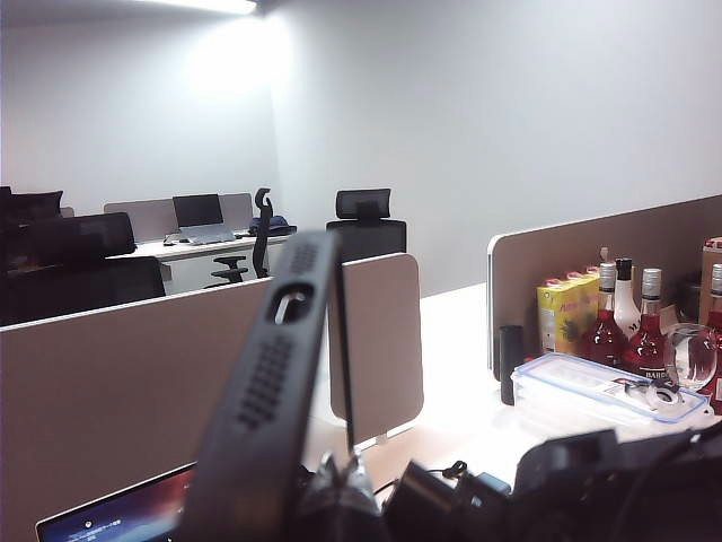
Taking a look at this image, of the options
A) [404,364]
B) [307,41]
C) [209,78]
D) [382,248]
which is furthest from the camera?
[209,78]

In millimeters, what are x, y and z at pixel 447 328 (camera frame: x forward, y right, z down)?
(1592, 239, 174)

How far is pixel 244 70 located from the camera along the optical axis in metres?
4.81

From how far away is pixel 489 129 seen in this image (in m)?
2.84

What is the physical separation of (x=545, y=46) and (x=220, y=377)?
7.808 feet

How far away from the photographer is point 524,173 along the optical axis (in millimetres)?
2694

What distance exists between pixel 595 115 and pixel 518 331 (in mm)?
1675

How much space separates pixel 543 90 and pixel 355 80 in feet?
5.42

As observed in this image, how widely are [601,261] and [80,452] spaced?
3.785 feet

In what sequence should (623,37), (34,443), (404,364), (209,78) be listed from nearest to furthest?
(34,443)
(404,364)
(623,37)
(209,78)

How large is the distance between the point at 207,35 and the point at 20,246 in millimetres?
2681

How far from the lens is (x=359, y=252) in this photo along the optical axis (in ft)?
9.05

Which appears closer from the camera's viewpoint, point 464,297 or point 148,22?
point 464,297

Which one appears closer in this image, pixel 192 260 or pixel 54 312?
pixel 54 312

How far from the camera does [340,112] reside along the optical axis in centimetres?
400.4

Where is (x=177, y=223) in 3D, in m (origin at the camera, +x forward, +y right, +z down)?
(4.029, -1.514, -0.385)

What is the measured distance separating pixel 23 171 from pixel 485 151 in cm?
360.7

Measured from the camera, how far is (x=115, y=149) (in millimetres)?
4369

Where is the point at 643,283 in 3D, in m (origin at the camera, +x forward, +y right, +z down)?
(0.961, 0.509, 0.022)

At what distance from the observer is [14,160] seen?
4.04 m

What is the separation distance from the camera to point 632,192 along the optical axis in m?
2.25

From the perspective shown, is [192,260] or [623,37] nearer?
[623,37]

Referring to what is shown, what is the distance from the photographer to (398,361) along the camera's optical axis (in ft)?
3.09
